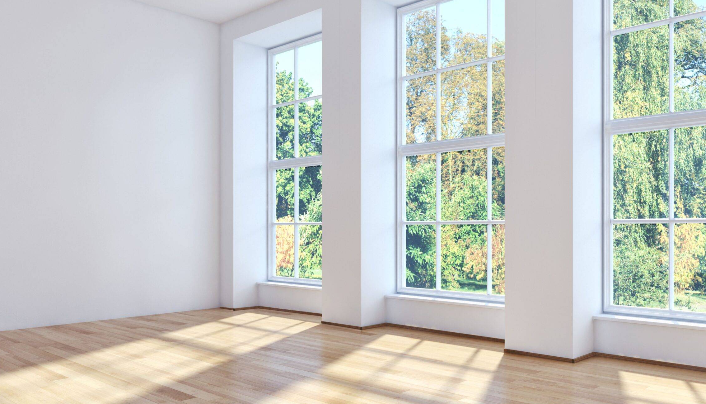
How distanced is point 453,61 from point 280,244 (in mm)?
3399

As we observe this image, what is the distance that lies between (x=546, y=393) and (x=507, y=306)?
1.28m

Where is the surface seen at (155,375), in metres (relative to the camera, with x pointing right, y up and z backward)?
(-1.41, -1.24, -4.07)

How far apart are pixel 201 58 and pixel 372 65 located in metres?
2.76

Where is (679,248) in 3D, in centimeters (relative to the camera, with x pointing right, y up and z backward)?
(251, -36, -447)

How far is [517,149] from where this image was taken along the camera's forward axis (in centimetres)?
480

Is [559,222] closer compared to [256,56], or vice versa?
[559,222]

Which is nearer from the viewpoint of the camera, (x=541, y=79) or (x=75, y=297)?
(x=541, y=79)

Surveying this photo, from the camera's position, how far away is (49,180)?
621cm

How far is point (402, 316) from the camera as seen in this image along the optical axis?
611 centimetres

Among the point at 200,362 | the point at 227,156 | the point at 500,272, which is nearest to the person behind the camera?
the point at 200,362

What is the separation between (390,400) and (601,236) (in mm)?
2450

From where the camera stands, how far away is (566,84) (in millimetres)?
4539

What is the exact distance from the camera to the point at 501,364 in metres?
4.38

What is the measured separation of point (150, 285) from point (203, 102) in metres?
2.51

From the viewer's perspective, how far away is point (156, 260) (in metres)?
7.16

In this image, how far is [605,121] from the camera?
4.83 metres

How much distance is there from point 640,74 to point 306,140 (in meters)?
4.10

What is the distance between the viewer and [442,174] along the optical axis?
19.7 feet

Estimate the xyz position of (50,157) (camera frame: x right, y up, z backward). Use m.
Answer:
(-3.29, 0.49, -6.23)

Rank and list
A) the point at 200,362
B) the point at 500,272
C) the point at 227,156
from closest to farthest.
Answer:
the point at 200,362 → the point at 500,272 → the point at 227,156

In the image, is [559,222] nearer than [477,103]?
Yes

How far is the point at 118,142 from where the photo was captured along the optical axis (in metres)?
6.84
